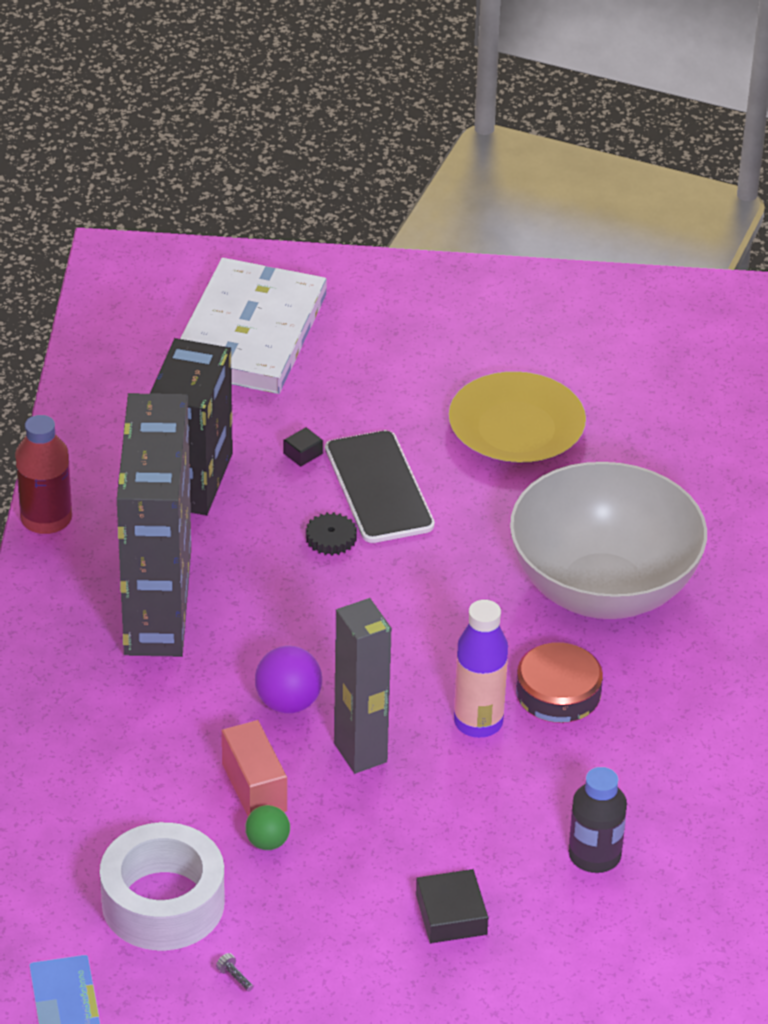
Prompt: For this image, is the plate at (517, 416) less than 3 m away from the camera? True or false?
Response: False.

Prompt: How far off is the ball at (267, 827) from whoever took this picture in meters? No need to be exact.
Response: 3.1 m.

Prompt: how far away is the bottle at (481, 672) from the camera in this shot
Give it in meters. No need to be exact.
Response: 3.2 m.

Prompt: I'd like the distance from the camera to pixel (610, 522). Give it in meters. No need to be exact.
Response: 3.4 m.

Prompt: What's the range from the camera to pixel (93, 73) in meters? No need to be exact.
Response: 5.4 m.

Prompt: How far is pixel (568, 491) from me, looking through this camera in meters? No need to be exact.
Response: 3.4 m.

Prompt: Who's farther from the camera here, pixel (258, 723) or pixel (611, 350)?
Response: Pixel (611, 350).

